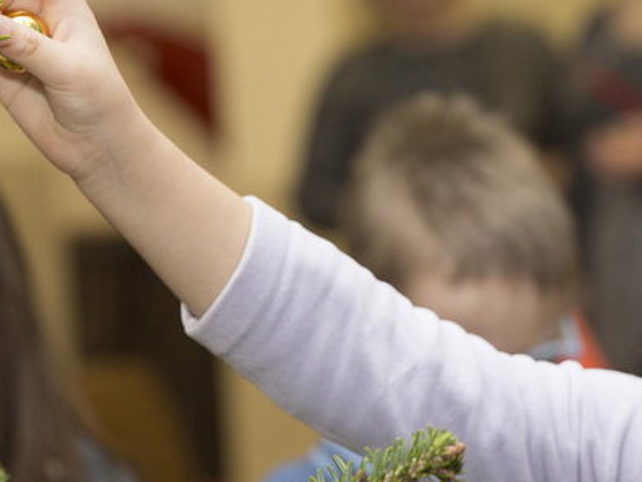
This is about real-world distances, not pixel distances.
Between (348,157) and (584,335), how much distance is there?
4.03 ft

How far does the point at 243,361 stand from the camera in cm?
76

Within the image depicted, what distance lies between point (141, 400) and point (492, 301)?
1507 mm

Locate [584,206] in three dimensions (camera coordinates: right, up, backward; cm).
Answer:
(44, 6, -247)

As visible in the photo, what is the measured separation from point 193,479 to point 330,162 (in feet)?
2.77

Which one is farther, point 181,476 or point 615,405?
point 181,476

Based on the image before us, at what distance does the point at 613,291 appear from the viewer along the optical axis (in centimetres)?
211

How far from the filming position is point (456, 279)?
1400mm

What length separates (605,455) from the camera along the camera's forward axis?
826 millimetres

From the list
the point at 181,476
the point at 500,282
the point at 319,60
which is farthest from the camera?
the point at 319,60

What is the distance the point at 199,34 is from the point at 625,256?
92.3 inches

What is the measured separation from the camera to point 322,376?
0.77 metres

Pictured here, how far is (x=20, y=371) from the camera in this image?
1231 mm

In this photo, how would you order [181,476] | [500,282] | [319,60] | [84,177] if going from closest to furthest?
1. [84,177]
2. [500,282]
3. [181,476]
4. [319,60]

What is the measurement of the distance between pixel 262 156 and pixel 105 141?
3121 millimetres

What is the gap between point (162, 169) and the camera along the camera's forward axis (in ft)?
2.35

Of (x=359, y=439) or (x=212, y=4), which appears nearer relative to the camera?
(x=359, y=439)

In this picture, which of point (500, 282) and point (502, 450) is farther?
point (500, 282)

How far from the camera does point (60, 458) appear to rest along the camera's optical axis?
1.24m

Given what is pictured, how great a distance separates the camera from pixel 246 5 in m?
3.82

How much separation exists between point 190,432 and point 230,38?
1148 millimetres

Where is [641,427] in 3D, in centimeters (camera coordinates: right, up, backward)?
(18, -11, -84)

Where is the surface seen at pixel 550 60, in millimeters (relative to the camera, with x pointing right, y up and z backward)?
(417, 327, -2696)
